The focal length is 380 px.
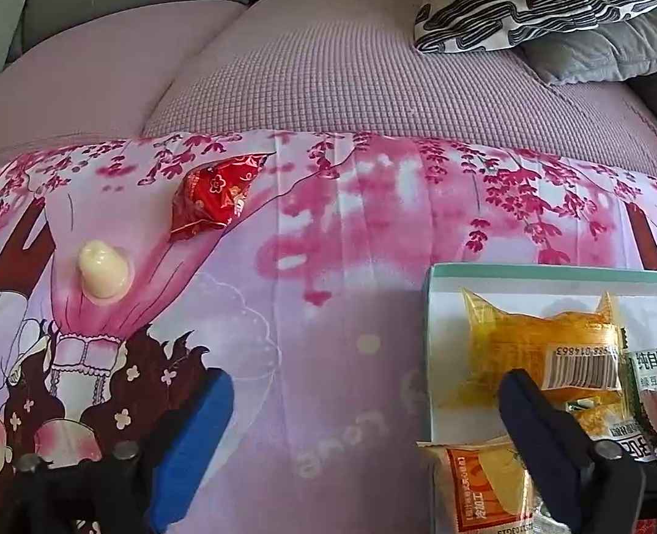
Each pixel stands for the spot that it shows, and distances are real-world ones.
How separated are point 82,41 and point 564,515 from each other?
0.973m

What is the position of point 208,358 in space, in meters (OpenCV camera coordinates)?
(-0.075, 0.057, 0.222)

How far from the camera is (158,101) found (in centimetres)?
45.7

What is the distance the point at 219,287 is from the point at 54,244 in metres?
0.171

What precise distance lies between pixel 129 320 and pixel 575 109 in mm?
512

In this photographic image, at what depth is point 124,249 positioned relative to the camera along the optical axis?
0.883ft

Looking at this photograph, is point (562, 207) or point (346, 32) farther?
point (346, 32)

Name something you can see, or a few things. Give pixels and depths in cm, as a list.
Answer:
- grey cushion [639, 41]: 30.2 cm
- green-rimmed tray [566, 274]: 22.1 cm
- orange Daliyuan cake pack [481, 517]: 12.0 cm
- pink cartoon-print cloth [303, 317]: 23.6 cm

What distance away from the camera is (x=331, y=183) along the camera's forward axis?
0.973 ft

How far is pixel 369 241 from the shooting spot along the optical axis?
0.872 ft

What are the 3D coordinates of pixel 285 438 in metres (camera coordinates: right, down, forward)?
(-0.025, 0.096, 0.195)

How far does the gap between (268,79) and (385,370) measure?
0.345m

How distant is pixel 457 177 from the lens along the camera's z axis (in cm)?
29.6

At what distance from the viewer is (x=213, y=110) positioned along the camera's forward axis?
39.1cm

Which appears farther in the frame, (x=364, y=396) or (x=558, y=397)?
(x=364, y=396)

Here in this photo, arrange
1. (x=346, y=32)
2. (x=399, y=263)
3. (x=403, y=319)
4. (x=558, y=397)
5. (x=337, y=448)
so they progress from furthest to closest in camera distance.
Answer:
1. (x=346, y=32)
2. (x=399, y=263)
3. (x=403, y=319)
4. (x=337, y=448)
5. (x=558, y=397)

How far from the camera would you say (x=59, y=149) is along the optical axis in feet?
1.187

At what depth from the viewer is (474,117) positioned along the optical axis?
1.159ft
